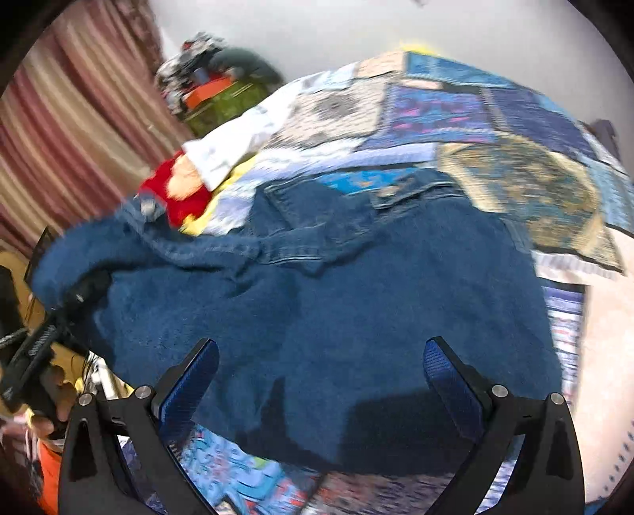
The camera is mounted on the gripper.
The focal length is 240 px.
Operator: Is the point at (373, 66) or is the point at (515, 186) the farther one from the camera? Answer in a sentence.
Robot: I'd go with the point at (373, 66).
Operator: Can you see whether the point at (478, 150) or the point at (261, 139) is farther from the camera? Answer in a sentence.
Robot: The point at (261, 139) is the farther one.
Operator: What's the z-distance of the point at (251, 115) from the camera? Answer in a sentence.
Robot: I'd estimate 585 millimeters.
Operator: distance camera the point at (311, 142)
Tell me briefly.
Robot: About 427 millimeters from the camera.
